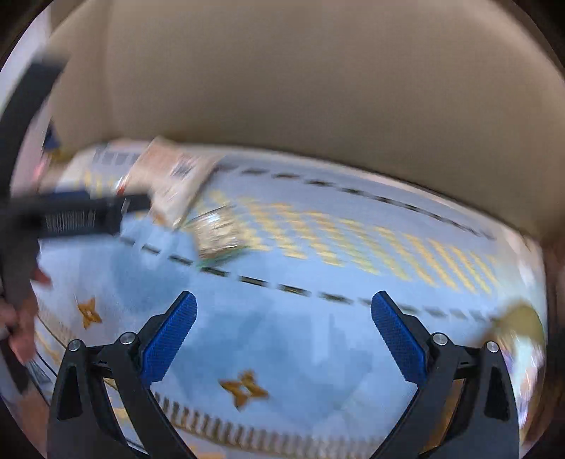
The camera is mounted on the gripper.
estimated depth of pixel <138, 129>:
252mm.
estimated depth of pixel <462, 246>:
193mm.
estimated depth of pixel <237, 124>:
229mm.
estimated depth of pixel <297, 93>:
186mm.
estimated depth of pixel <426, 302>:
164mm.
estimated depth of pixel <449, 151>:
182mm.
